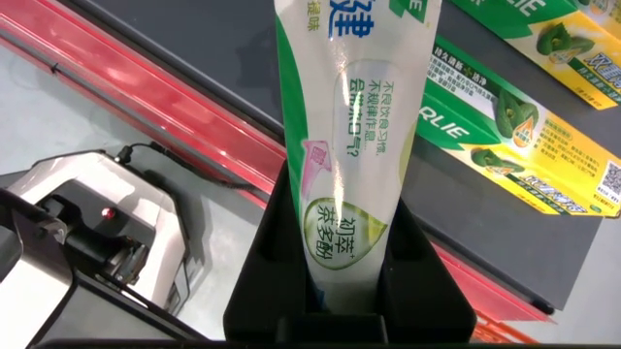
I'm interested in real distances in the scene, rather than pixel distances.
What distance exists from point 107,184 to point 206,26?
79.2cm

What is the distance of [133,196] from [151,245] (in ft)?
0.465

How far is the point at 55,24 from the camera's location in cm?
19.7

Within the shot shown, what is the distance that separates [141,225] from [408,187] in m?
0.824

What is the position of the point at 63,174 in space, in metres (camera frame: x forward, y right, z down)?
(0.813, -0.636, 0.001)

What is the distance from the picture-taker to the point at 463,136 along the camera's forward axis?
0.627ft

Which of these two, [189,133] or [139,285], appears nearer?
[189,133]

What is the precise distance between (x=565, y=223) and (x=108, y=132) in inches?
45.67

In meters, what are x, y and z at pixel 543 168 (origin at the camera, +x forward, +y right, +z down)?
(0.180, 0.134, -0.003)

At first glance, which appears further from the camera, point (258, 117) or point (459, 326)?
point (258, 117)

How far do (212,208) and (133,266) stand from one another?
272 millimetres

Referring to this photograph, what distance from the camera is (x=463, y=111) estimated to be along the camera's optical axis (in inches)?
6.82

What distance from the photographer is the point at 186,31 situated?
0.199 meters

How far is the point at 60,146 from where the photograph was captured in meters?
1.002

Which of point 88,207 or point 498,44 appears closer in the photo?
point 498,44

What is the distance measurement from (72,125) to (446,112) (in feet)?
3.866

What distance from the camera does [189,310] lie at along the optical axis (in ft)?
3.403

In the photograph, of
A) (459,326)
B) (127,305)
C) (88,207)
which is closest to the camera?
(459,326)

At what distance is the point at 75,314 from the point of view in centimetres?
29.0

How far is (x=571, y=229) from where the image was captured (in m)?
0.241

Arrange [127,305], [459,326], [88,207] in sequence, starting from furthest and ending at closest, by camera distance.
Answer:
[88,207] > [127,305] > [459,326]

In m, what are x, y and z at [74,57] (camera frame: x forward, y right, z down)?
(0.213, -0.159, -0.079)

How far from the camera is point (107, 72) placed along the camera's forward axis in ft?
0.695
